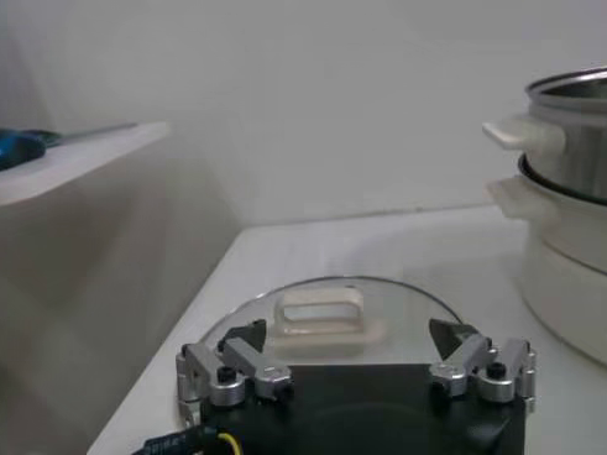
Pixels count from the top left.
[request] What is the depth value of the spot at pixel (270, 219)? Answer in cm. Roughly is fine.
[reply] 74
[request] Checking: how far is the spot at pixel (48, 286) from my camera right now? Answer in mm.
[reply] 852
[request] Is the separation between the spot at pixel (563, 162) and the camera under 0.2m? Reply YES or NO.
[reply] NO
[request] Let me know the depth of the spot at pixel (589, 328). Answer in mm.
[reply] 306
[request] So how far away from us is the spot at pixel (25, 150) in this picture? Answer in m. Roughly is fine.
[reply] 0.41
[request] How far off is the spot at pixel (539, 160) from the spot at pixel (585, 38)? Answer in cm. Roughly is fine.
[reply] 39
